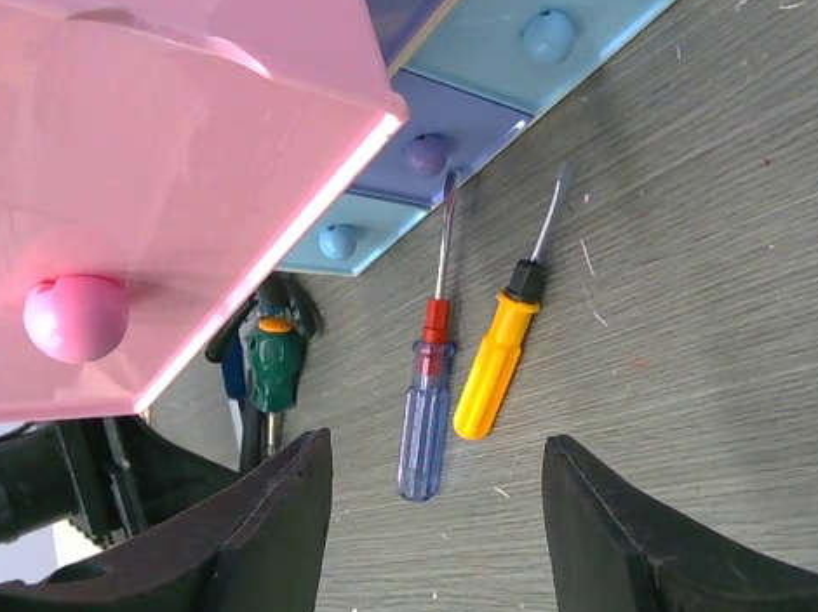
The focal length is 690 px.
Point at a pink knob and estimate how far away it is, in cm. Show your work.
Pixel: (77, 313)
Opposite edges: (75, 275), (75, 362)
Size in pixels = 362 − 275 = 87 px
Actual size ≈ 1.7 cm
Depth = focal length × actual size ÷ size in pixels = 690 × 1.7 ÷ 87 = 13.5 cm
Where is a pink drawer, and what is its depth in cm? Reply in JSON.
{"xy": [112, 126], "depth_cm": 9.8}
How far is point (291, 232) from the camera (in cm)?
13.9
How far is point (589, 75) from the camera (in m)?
0.280
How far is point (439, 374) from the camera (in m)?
0.337
